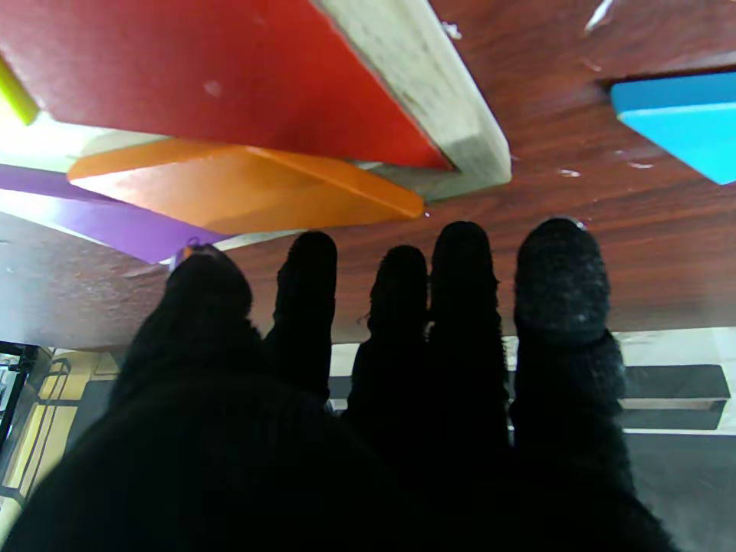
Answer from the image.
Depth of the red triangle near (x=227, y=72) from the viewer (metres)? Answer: Somewhere near 0.080 m.
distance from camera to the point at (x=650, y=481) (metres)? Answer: I'd estimate 0.343 m.
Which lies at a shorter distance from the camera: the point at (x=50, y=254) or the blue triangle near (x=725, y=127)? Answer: The blue triangle near (x=725, y=127), by the look of it.
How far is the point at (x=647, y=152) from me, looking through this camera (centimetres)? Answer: The camera is 12.2 cm from the point at (x=647, y=152).
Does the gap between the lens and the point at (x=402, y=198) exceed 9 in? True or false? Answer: false
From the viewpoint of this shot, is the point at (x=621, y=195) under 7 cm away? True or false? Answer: false
